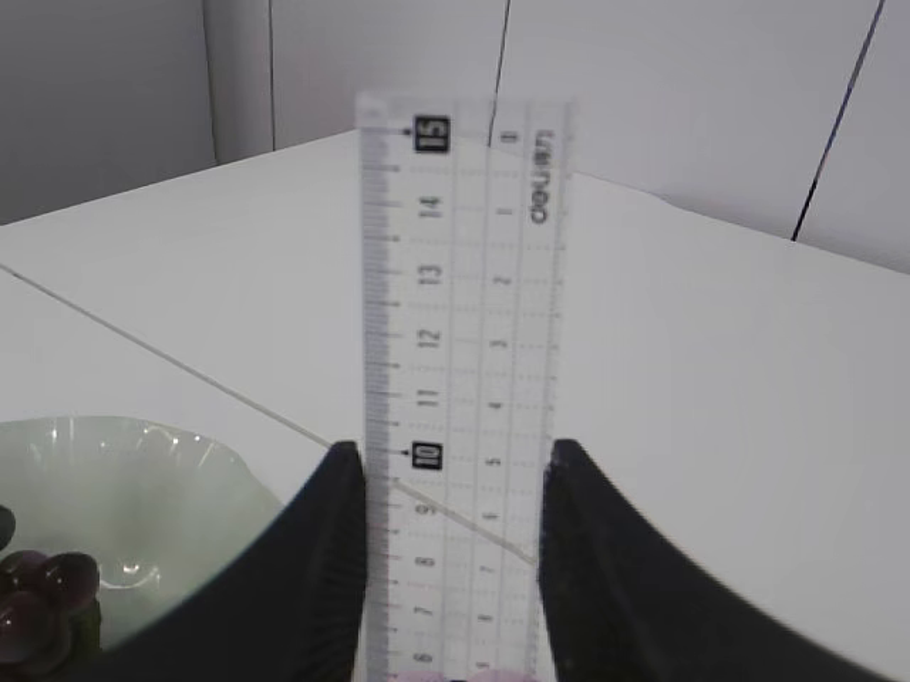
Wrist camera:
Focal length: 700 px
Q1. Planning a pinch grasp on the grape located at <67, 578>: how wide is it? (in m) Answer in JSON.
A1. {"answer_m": 0.018}

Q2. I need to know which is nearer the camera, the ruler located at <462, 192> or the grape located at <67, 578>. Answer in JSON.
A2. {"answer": "ruler"}

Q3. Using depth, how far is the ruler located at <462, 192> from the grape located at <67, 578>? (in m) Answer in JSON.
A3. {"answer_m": 0.195}

